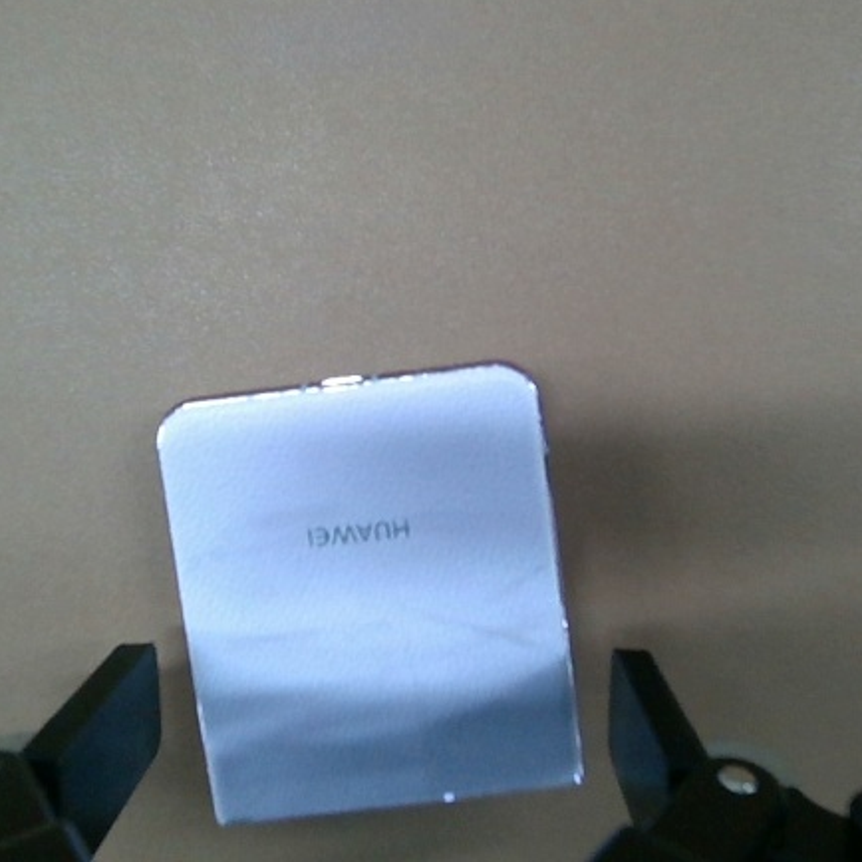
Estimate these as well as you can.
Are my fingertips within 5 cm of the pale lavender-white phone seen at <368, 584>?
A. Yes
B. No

A

